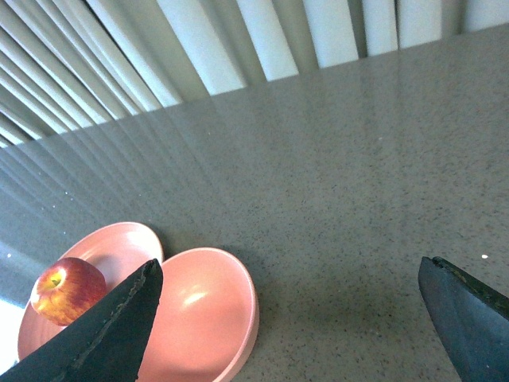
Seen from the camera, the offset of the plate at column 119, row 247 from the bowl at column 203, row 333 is 14cm to the left, 7cm up and 13cm forward.
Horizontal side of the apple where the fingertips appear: right
